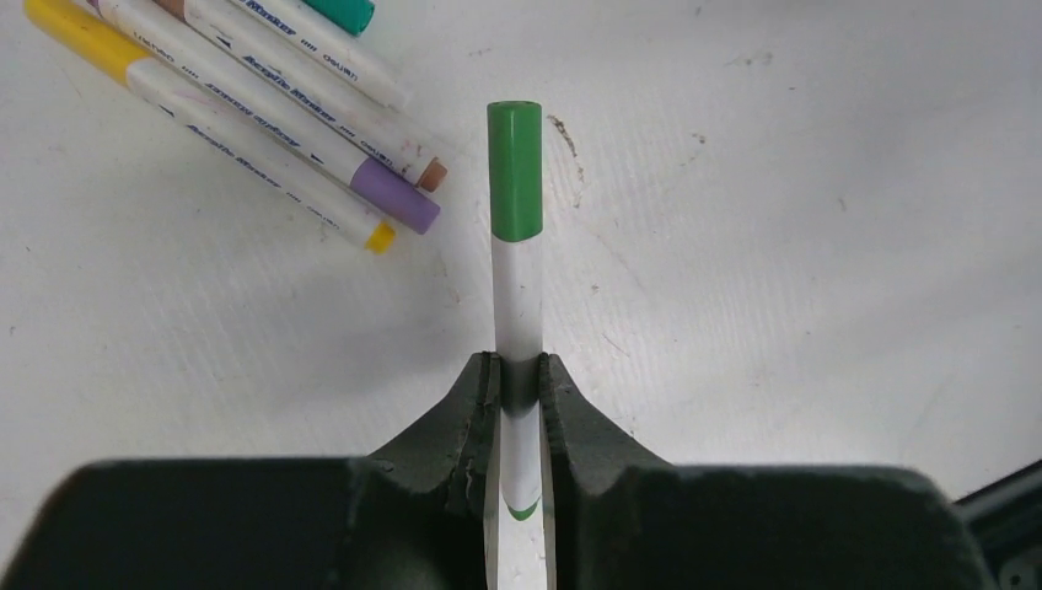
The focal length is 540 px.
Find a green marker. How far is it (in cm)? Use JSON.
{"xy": [515, 117], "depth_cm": 11.5}
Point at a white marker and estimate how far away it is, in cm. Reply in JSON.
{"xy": [370, 70], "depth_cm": 17.3}
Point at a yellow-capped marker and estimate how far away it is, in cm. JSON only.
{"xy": [98, 43], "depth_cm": 15.7}
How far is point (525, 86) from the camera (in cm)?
19.4
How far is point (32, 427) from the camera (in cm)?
17.9
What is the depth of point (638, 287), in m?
0.216
